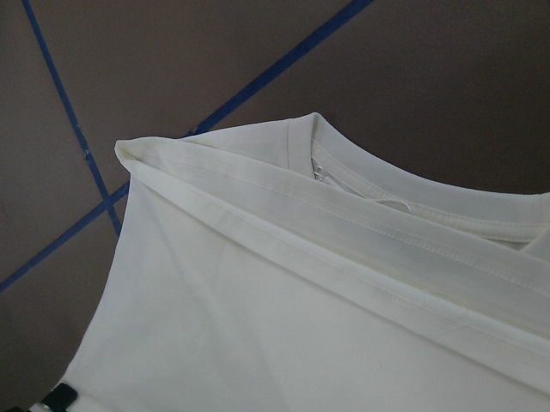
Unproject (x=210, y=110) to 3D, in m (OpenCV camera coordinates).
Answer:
(-0.056, -0.081, 0.341)

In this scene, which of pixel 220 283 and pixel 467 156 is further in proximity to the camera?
pixel 220 283

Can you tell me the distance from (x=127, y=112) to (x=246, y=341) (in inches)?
9.59

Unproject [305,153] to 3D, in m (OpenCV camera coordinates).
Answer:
(0.022, -0.038, 0.294)

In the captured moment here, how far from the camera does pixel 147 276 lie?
37.2 centimetres

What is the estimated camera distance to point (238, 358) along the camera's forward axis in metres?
0.328

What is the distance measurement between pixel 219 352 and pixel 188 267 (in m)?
0.077

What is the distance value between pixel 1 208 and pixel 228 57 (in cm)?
37.3

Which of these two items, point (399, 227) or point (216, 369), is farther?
point (216, 369)

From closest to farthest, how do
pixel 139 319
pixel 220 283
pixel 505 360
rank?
pixel 505 360 < pixel 220 283 < pixel 139 319

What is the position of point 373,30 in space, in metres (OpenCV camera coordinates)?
(0.067, -0.120, 0.274)

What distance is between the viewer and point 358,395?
0.281m

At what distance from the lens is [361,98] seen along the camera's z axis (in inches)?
11.01

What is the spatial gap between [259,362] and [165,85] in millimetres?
257

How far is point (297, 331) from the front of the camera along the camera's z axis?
0.303 metres

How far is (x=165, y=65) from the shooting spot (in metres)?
0.363

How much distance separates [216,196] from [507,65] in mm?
222

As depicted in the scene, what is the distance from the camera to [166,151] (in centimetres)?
35.7

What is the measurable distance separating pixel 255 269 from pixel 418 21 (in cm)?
21.3

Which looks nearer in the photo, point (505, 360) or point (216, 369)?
point (505, 360)

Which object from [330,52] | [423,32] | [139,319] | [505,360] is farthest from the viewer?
[139,319]

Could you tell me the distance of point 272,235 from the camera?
0.307 meters

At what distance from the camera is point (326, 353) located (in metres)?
0.293
